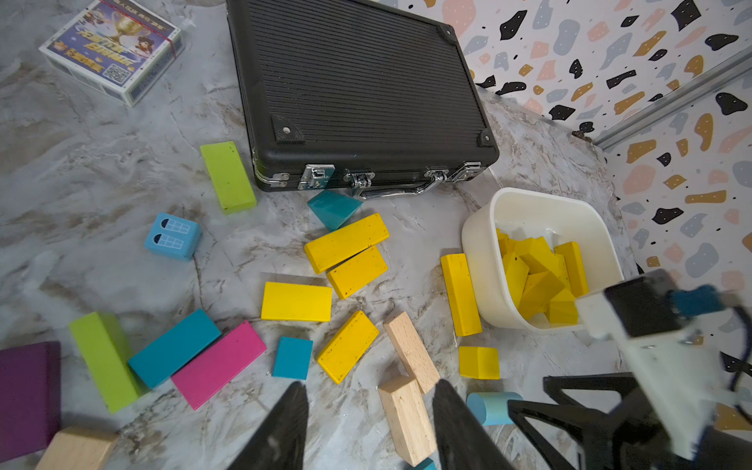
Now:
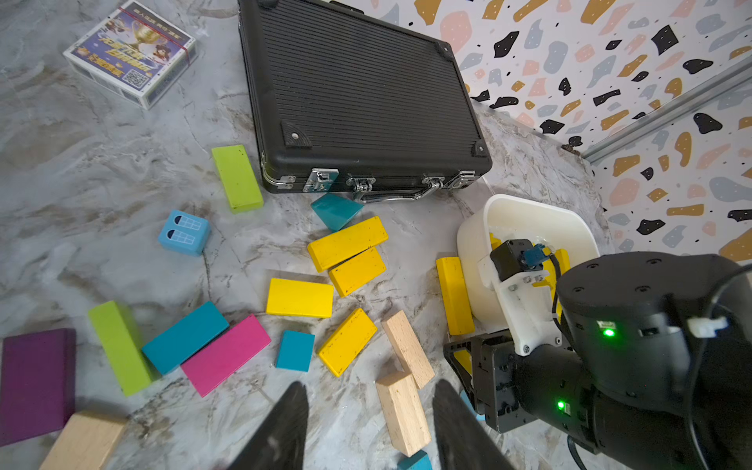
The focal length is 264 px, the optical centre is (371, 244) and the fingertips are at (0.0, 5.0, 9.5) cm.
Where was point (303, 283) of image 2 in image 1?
[300, 286]
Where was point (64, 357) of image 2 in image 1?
[46, 372]
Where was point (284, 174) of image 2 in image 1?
[277, 171]
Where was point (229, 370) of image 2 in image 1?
[223, 380]
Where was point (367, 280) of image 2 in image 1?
[368, 280]
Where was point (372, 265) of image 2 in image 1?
[373, 264]
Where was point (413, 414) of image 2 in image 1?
[417, 421]
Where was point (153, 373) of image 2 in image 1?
[140, 386]
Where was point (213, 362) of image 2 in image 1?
[206, 372]
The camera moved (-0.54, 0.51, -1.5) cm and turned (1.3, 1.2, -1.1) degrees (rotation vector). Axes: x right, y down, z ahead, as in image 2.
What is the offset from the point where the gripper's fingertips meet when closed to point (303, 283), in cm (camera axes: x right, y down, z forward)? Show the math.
In image 1: (300, 286)
Lens distortion: small
Corrected for the turn = (300, 286) rotated by (-1.3, -1.2, 1.1) degrees = (293, 291)
Shift in x = 293 - 303 = -10 px
Pixels from centre = 293 - 371 = -78 px
Depth = (focal length * move right - pixels from centre * move ahead) / shift = (264 * (-0.54) - (-78) * (-1.5)) / (-10) = (-142.56 - 117) / (-10) = -259.56 / (-10) = 26.0 cm
Right of the camera = (x - centre x) * depth / focal length = (303 - 371) * 26.0 / 264 = -6.7 cm
Down from the camera = (y - centre y) * depth / focal length = (283 - 244) * 26.0 / 264 = 3.8 cm
From the fingertips = (right, down, depth) - fingertips = (-6.7, 3.8, 26.0) - (0.0, 5.0, 9.5) = (-6.7, -1.2, 16.5) cm
Between the fingers? no
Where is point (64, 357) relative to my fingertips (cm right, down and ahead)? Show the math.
In image 1: (46, 372)
Lens distortion: small
Corrected for the turn = (46, 372) rotated by (-1.3, -1.2, 1.1) degrees = (25, 376)
Shift in x = 25 - 64 = -39 px
Pixels from centre = 25 - 371 = -346 px
Depth = (focal length * move right - pixels from centre * move ahead) / shift = (264 * (-0.54) - (-346) * (-1.5)) / (-39) = (-142.56 - 519) / (-39) = -661.56 / (-39) = 17.0 cm
Right of the camera: about -19.9 cm
Down from the camera: about 6.8 cm
From the fingertips = (right, down, depth) - fingertips = (-19.9, 6.8, 17.0) - (0.0, 5.0, 9.5) = (-19.9, 1.8, 7.5) cm
Between the fingers? no
